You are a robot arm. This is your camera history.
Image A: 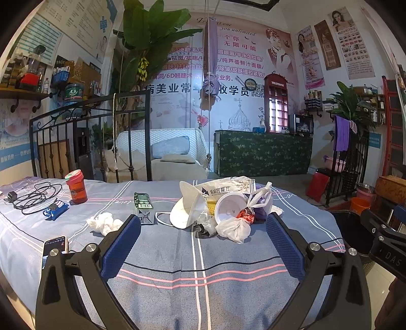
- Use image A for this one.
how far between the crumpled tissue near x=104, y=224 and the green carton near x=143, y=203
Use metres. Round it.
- roughly 0.1 m
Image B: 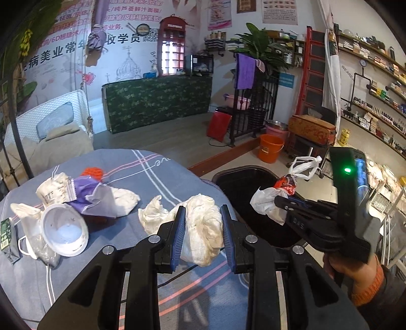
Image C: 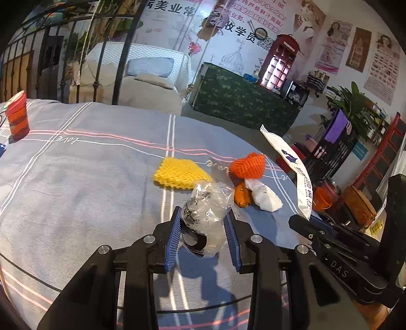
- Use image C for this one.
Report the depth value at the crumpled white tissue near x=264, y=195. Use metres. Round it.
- About 0.3 m.
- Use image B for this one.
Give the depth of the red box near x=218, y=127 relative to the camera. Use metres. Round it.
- 1.7 m.
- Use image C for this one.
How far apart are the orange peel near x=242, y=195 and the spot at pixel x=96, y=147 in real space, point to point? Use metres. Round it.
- They're about 0.3 m apart.
